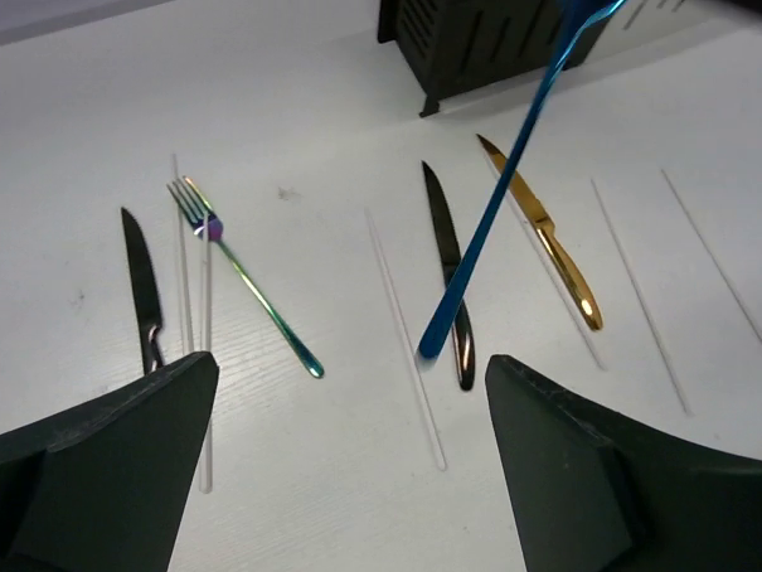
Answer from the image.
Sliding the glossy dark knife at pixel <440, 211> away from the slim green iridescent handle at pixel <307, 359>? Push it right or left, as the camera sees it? right
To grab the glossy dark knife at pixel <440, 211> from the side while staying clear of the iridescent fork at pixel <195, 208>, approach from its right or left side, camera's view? right
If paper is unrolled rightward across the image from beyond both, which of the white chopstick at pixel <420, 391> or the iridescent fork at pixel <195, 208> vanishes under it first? the iridescent fork
